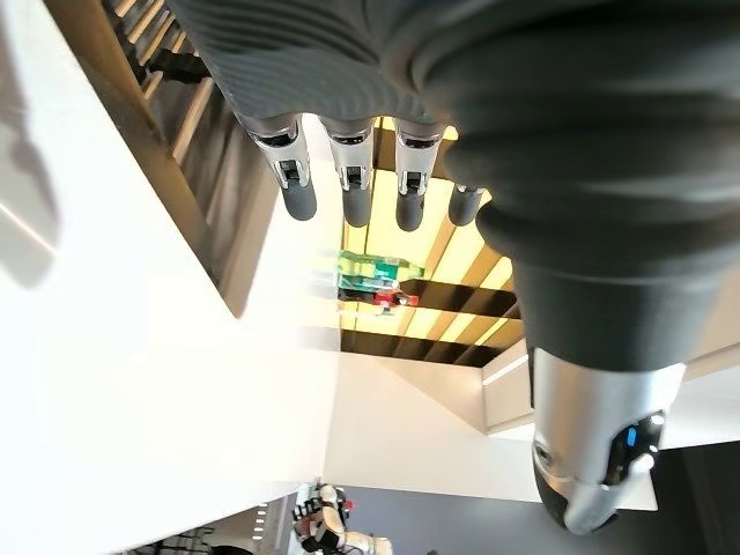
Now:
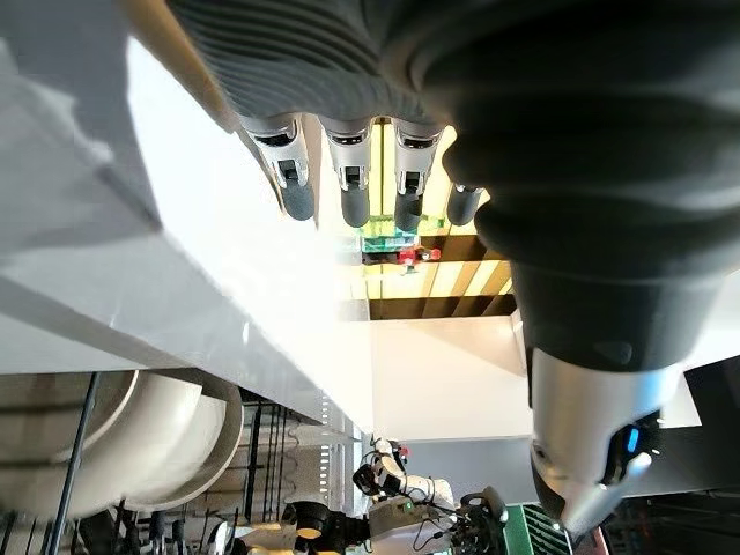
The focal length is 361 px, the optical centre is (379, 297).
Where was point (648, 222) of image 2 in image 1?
on the gripper
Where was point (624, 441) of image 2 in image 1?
on the gripper
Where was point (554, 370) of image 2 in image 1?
on the gripper
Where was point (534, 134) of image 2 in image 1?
on the gripper
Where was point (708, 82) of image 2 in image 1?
on the gripper
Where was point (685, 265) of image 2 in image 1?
on the gripper
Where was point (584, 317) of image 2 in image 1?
on the gripper
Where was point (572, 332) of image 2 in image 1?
on the gripper
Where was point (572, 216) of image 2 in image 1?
on the gripper
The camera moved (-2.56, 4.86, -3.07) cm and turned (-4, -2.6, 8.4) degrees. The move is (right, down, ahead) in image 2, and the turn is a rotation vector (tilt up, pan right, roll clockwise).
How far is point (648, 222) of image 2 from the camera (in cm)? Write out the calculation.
In image 1: it moves with the camera, so can't triangulate
Depth ~ 5.0 cm
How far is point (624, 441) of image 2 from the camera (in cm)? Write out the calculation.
In image 1: it moves with the camera, so can't triangulate
Depth ~ 7.7 cm
